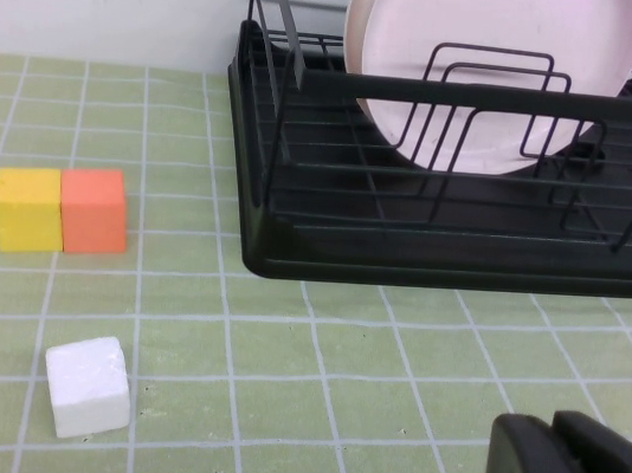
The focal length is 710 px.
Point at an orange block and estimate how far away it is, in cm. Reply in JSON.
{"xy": [94, 195], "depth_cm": 41.3}
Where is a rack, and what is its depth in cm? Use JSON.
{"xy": [316, 140], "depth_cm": 54.0}
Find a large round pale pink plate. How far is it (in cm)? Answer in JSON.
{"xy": [591, 30], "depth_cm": 49.8}
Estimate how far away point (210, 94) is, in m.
0.615
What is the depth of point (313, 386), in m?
0.367
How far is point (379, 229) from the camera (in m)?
0.420
